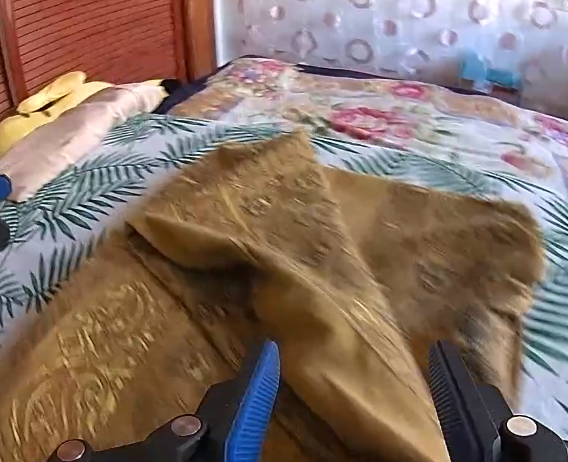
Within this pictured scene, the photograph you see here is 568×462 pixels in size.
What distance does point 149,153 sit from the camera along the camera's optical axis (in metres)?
0.441

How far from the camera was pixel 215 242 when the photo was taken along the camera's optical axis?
9.17 inches

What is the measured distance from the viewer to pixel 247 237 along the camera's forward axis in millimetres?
255

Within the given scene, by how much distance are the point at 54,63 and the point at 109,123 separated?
66.7 cm

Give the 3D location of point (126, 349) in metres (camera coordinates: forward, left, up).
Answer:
(0.211, 0.092, -0.065)

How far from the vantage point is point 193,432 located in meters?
0.075

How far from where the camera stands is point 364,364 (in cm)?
16.4

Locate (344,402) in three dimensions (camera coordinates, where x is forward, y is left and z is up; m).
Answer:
(0.148, -0.022, -0.067)

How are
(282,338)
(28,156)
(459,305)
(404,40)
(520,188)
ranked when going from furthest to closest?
1. (404,40)
2. (28,156)
3. (520,188)
4. (459,305)
5. (282,338)

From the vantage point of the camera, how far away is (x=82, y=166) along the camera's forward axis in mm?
429

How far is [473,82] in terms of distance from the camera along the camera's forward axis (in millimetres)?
1634

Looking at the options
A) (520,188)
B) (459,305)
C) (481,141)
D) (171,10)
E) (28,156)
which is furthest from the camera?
(171,10)

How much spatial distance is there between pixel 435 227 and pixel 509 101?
5.295 ft

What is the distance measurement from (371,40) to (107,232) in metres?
1.931

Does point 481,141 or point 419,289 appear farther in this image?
point 481,141

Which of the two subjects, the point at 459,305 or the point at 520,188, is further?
the point at 520,188

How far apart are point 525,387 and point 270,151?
0.246 m

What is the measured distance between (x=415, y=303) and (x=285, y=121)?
0.956 m

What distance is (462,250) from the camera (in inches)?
10.42

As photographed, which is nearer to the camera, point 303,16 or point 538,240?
point 538,240

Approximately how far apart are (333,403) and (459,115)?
3.984 feet

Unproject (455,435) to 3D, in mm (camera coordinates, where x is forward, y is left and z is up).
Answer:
(76, -37, -46)

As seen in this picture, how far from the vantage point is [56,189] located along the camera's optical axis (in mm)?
395
